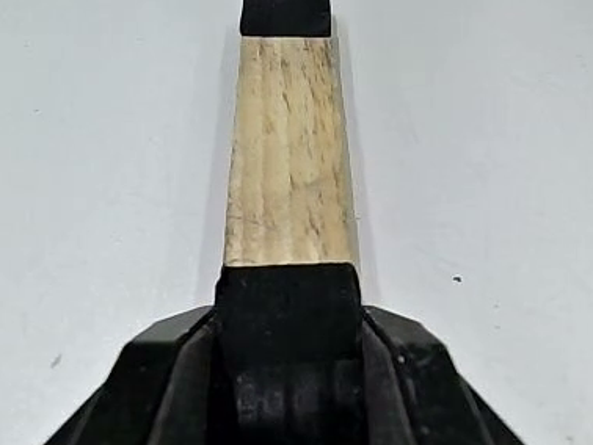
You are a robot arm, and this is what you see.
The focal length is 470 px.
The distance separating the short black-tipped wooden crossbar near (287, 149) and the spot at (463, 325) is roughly 0.06 m.
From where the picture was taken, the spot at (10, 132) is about 0.14 m away.
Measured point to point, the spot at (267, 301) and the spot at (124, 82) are 0.09 m apart.
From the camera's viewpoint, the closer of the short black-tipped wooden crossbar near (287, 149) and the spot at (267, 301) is the spot at (267, 301).
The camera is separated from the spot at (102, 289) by 0.11 m.
